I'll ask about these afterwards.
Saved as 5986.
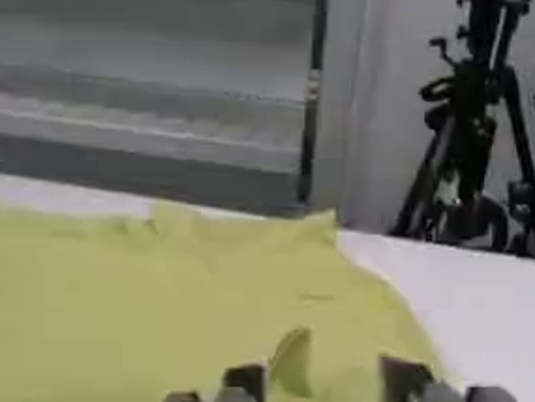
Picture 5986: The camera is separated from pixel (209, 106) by 1.26 meters.
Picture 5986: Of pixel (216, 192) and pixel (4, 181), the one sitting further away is pixel (216, 192).
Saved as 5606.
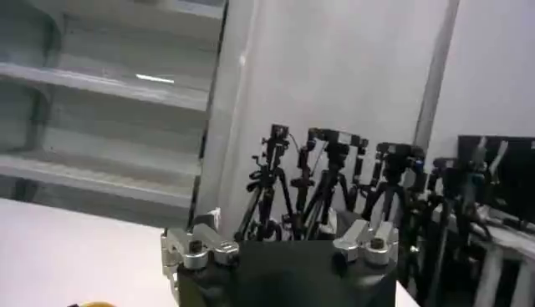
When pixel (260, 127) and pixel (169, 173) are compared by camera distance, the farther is pixel (260, 127).
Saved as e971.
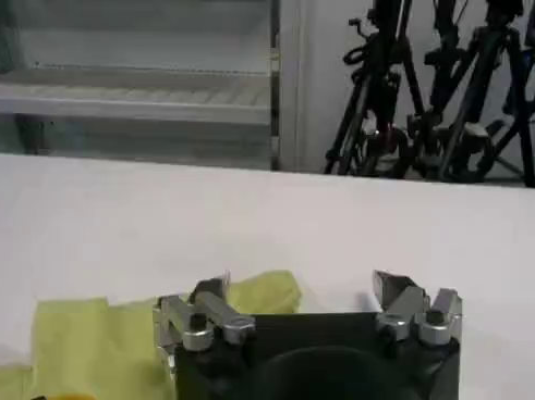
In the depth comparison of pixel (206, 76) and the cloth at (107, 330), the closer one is the cloth at (107, 330).
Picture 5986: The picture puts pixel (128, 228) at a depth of 0.48 meters.
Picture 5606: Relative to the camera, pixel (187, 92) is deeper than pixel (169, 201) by 0.38 meters.
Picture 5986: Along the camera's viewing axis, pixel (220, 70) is 1.35 meters out.
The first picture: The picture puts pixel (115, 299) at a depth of 0.37 meters.
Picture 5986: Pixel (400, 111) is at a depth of 1.42 meters.
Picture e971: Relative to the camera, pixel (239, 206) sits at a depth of 0.33 meters.
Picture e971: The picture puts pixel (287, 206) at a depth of 0.33 meters.
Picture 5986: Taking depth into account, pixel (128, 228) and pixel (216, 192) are 0.92 meters apart.
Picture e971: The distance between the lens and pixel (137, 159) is 1.33 meters.
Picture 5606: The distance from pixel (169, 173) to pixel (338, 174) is 0.78 meters.
